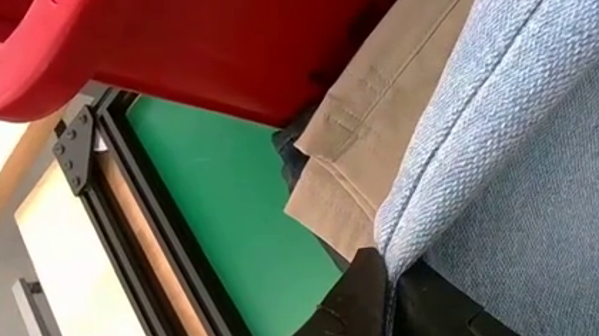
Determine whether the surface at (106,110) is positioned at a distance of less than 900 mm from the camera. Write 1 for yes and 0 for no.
1

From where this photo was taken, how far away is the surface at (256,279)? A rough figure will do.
Somewhere near 339 mm.

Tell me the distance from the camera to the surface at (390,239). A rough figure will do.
Somewhere near 95 mm.

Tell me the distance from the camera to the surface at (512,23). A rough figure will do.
Around 91 mm.

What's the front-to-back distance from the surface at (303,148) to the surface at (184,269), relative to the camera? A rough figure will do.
My estimate is 148 mm.

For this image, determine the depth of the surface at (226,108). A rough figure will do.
Its depth is about 239 mm.

